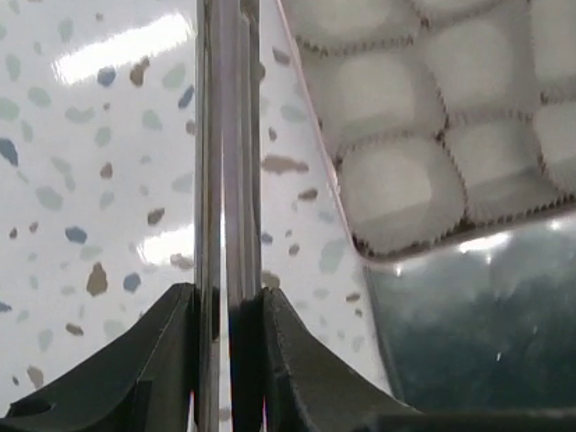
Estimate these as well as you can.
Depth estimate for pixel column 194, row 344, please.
around 13.6 centimeters

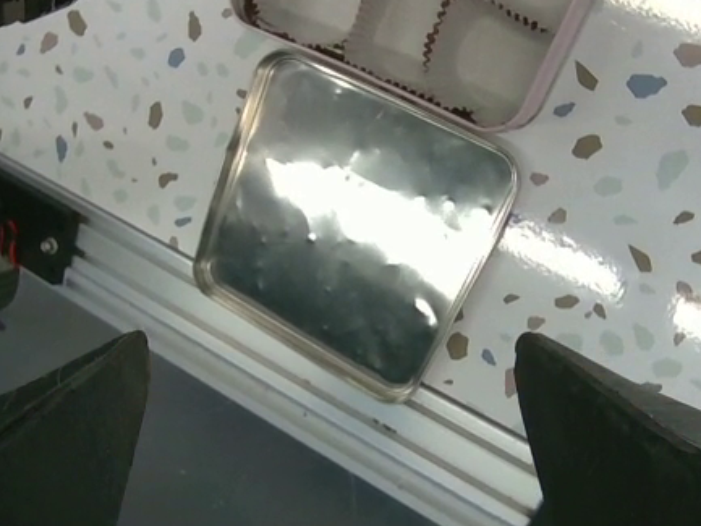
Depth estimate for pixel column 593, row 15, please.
around 34.2 centimeters

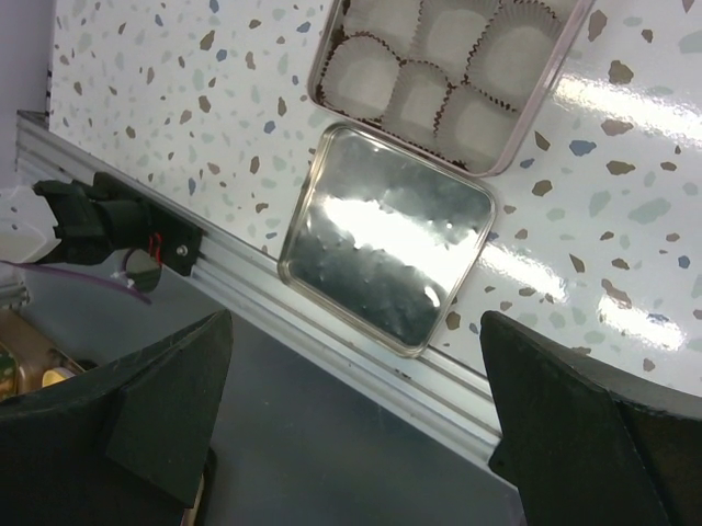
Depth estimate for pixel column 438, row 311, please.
around 41.7 centimeters

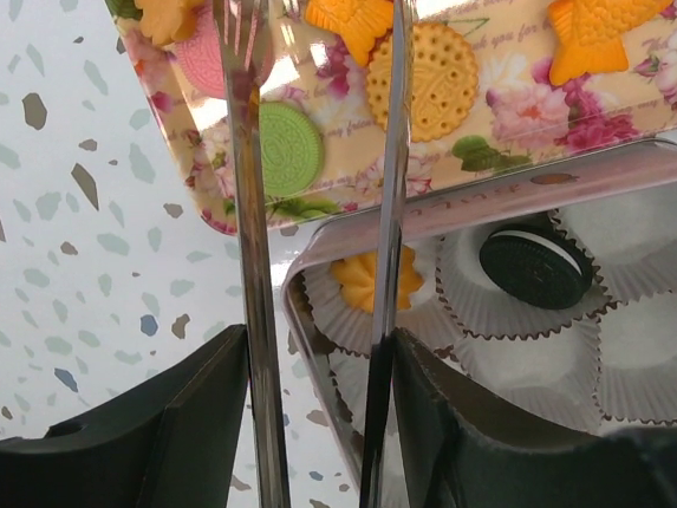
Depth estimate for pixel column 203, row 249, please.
around 26.0 centimeters

